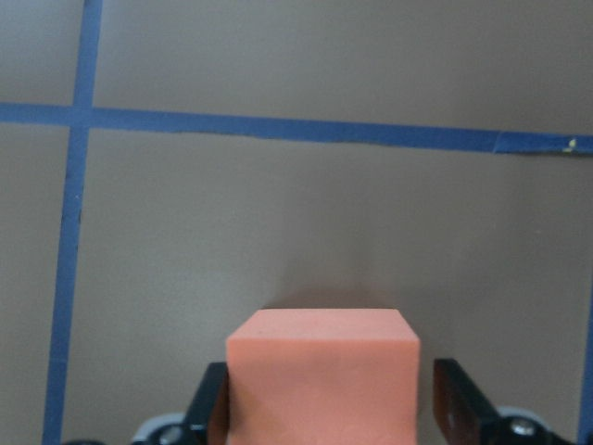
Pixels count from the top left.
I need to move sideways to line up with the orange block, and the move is 0.5 cm left.
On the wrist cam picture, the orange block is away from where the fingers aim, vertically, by 1.0 cm up.
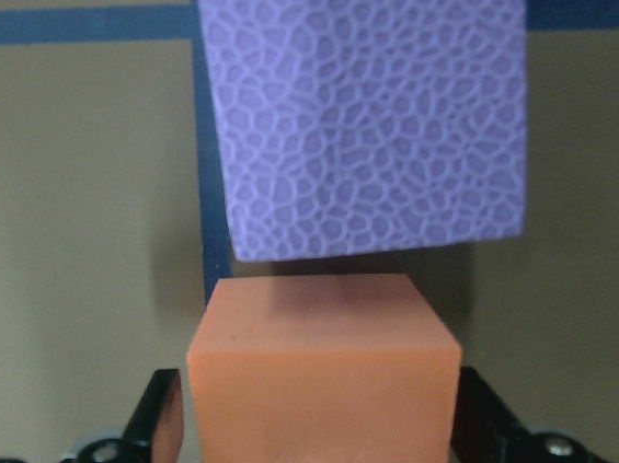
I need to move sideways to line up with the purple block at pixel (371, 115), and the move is 0.7 cm right.
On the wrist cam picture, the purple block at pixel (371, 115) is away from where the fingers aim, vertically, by 7.8 cm up.
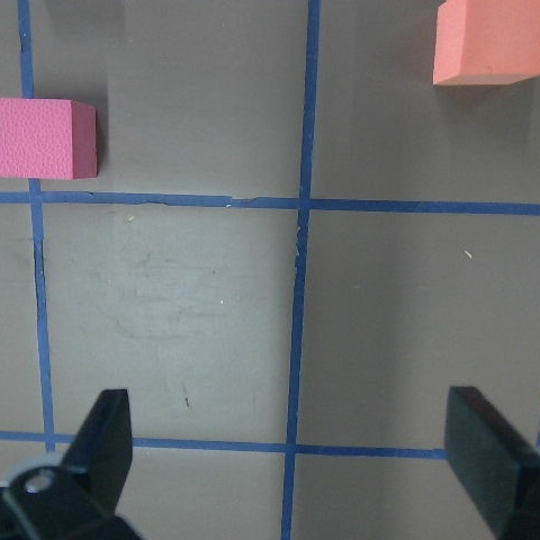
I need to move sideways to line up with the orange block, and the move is 15.3 cm right.
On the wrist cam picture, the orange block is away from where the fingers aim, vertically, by 15.3 cm up.
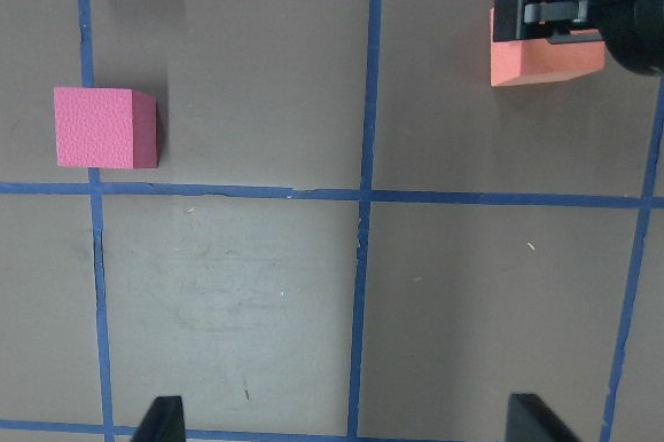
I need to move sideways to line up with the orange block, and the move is 13.6 cm right.
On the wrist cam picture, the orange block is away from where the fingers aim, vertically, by 14.0 cm up.
